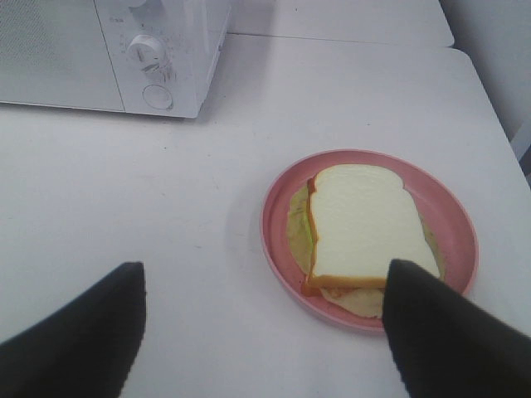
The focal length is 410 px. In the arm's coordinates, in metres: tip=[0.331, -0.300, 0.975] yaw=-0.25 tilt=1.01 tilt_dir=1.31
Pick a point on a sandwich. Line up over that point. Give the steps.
Sandwich: pixel (361, 228)
Going straight down, the gripper lands: below the image
Gap right in the image ≈ 0.097 m
Gap up in the image ≈ 0.145 m
Image right, in the arm's axes = (cos(yaw), sin(yaw)) = (cos(-0.25), sin(-0.25)) = (0.969, -0.247)
Image up, in the arm's axes = (-sin(yaw), cos(yaw)) = (0.247, 0.969)
Move = gap right * image right + gap up * image up = 0.097 * (0.969, -0.247) + 0.145 * (0.247, 0.969) = (0.130, 0.117) m
Goal = tip + move = (0.331, -0.300) + (0.130, 0.117) = (0.461, -0.183) m
Length of the move = sqrt(0.130^2 + 0.117^2) = 0.175 m
Lined up already (within 0.02 m)? 0.175 >= 0.02, so no
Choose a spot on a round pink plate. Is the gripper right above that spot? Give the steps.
Round pink plate: pixel (452, 206)
Going straight down, the gripper lands: below the image
Gap right in the image ≈ 0.207 m
Gap up in the image ≈ 0.192 m
Image right, in the arm's axes = (cos(yaw), sin(yaw)) = (cos(-0.25), sin(-0.25)) = (0.969, -0.247)
Image up, in the arm's axes = (-sin(yaw), cos(yaw)) = (0.247, 0.969)
Move = gap right * image right + gap up * image up = 0.207 * (0.969, -0.247) + 0.192 * (0.247, 0.969) = (0.248, 0.135) m
Goal = tip + move = (0.331, -0.300) + (0.248, 0.135) = (0.579, -0.165) m
Length of the move = sqrt(0.248^2 + 0.135^2) = 0.282 m
Lined up (within 0.02 m)? 0.282 >= 0.02, so no
